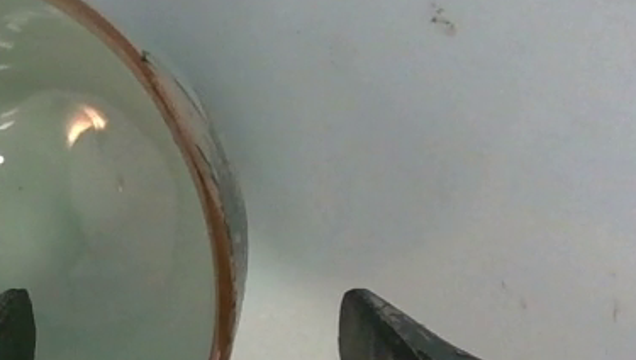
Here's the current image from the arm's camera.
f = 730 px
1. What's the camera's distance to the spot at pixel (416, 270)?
18.5 centimeters
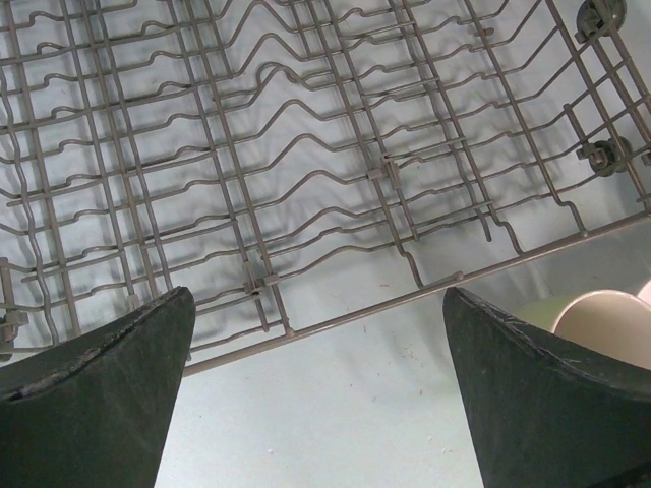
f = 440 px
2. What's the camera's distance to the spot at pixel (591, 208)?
37.4 centimeters
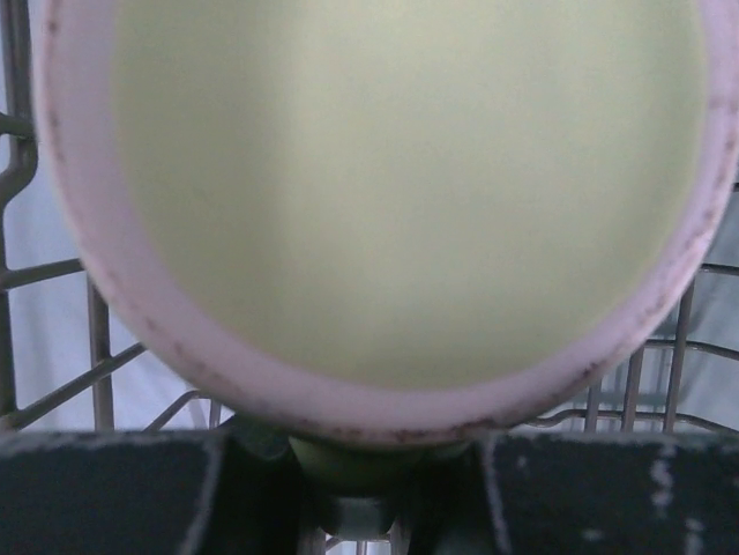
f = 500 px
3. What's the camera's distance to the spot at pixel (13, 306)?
19.0 centimeters
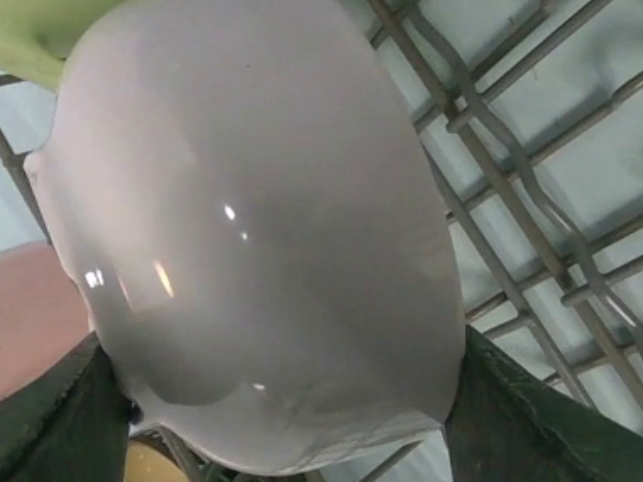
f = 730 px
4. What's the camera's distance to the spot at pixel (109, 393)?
10.1 centimeters
